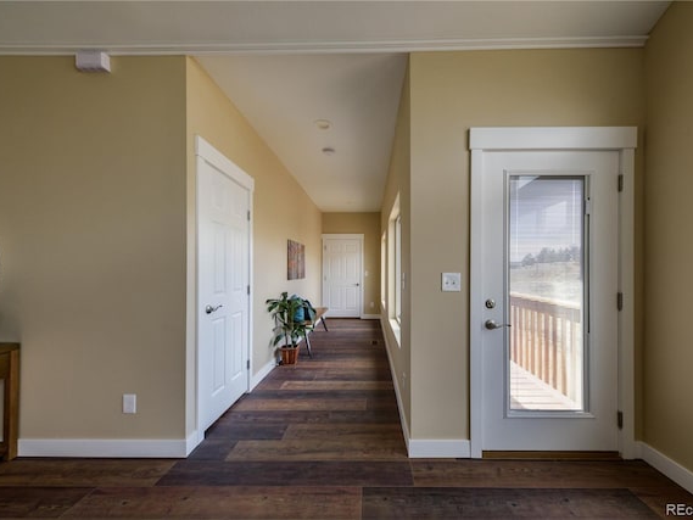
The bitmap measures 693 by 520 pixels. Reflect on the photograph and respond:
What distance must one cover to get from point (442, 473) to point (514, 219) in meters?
1.58

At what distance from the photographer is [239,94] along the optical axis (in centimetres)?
256

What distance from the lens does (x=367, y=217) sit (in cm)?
782

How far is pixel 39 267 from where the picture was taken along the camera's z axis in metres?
2.09

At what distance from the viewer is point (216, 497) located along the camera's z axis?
5.53ft

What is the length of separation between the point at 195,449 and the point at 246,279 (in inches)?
56.1

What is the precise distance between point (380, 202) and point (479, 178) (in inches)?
192

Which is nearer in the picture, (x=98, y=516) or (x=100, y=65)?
(x=98, y=516)

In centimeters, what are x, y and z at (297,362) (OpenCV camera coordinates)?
(-61, 129, 404)

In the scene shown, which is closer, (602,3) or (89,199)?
(602,3)

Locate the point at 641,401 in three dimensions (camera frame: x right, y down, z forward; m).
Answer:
(1.83, 0.88, 1.92)

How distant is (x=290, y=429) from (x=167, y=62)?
264cm

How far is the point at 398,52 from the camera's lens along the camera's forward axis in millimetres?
2026

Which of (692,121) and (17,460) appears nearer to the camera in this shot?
(692,121)

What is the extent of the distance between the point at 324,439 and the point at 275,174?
9.79 feet

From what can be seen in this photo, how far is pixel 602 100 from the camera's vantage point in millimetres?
1939

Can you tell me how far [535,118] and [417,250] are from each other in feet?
3.63

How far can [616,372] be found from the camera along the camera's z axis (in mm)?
1936

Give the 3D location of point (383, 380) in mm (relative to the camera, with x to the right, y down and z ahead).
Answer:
(390, 1267, 3334)

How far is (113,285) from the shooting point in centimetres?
208

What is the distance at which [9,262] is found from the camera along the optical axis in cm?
208
